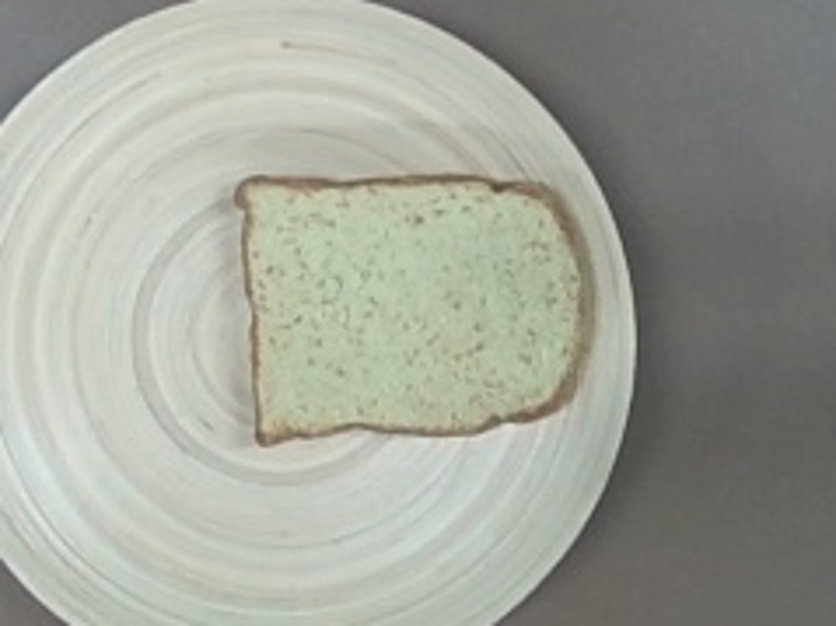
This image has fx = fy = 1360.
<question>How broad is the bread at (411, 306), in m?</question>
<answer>0.141</answer>
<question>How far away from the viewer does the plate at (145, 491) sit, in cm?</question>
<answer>61.5</answer>
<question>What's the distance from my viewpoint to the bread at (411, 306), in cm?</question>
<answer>58.0</answer>
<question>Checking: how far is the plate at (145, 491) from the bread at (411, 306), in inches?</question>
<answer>5.8</answer>
